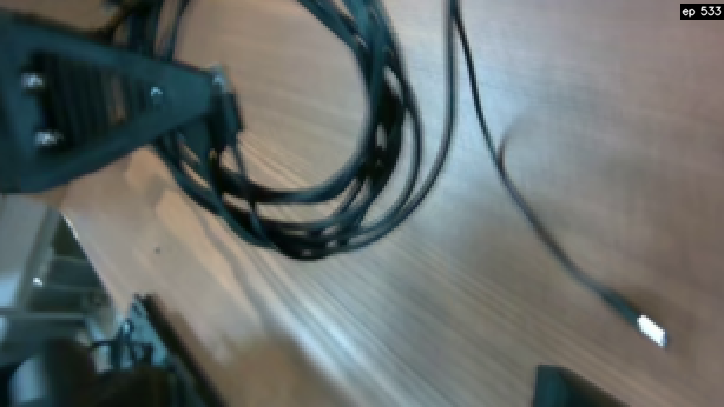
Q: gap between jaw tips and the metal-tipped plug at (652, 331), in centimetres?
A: 19.8 cm
